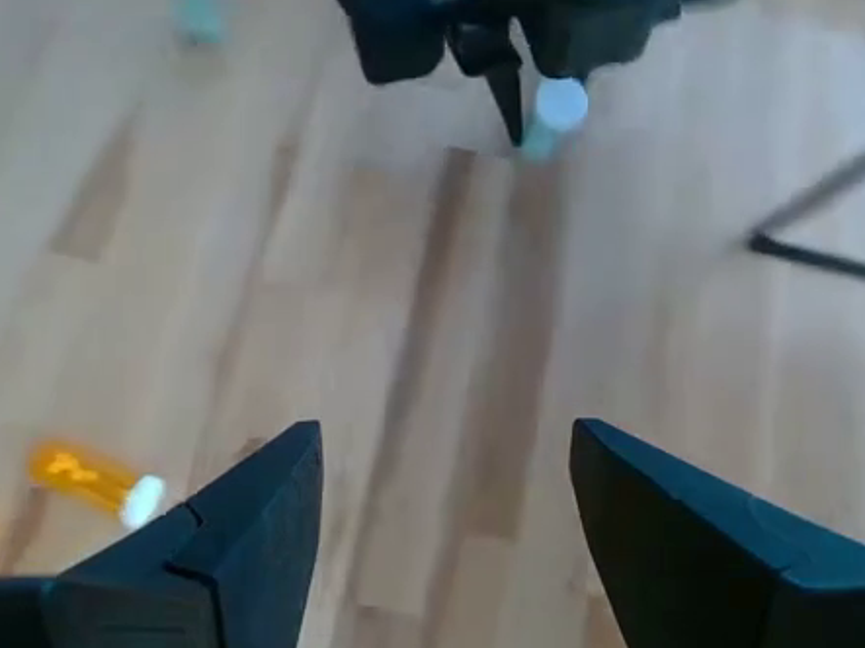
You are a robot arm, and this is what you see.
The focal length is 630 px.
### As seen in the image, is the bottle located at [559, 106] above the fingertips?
yes

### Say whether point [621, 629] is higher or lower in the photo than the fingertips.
lower

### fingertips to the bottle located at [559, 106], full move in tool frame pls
75mm right; 54mm up; 267mm forward

